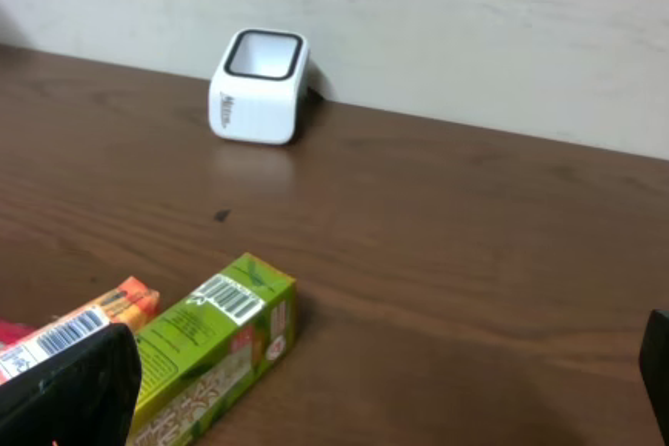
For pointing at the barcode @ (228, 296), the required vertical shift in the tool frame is down.
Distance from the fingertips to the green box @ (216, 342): 15.0 centimeters.
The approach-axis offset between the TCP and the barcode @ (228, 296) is 12.7 centimeters.
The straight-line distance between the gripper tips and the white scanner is 43.1 centimeters.
